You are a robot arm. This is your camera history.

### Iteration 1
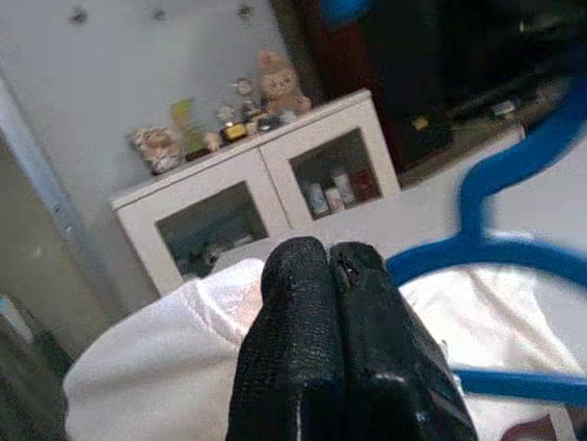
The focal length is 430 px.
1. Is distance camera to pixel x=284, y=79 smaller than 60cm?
no
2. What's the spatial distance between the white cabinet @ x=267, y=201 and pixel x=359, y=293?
100.1cm

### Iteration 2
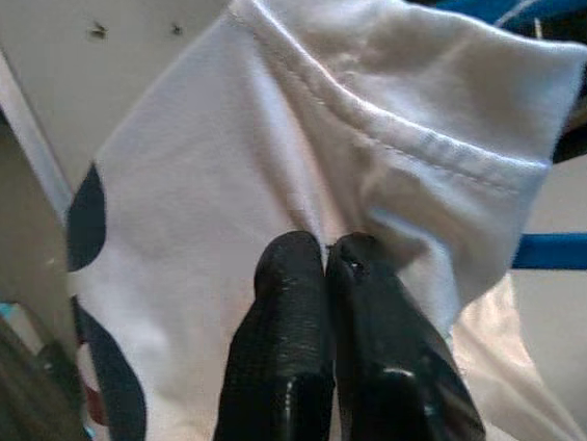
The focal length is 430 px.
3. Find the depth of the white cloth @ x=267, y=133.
10.7cm
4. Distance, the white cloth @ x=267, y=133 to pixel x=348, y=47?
2.8cm
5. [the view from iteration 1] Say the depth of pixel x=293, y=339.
6.1cm

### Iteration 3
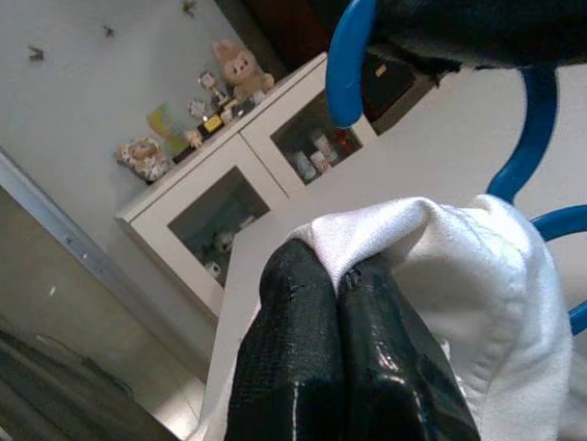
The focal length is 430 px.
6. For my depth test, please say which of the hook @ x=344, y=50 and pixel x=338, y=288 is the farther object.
the hook @ x=344, y=50
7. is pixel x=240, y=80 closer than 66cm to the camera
no
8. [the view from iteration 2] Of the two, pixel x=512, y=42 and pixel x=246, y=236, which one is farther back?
pixel x=246, y=236
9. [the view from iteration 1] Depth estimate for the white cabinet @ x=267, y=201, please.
106.8cm
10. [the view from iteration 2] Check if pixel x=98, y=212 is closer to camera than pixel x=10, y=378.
yes
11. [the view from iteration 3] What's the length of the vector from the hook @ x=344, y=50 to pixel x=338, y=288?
6.2cm
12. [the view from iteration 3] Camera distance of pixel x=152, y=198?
102.9cm
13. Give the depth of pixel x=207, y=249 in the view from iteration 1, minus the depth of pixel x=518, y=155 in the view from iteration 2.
100.2cm
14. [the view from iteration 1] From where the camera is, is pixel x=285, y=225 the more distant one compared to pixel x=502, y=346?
yes
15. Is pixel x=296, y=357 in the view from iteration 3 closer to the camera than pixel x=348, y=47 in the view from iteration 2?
yes
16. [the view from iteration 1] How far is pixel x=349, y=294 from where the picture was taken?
7.3cm
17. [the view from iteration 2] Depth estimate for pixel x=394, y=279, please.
7.3cm
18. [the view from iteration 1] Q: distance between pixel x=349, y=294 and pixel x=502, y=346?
25.8cm
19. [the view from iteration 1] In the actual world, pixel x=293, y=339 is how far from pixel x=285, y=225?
103.2cm
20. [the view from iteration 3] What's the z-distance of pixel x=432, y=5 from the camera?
9.6cm
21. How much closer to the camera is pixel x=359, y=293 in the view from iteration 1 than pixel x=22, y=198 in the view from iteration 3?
121.2cm
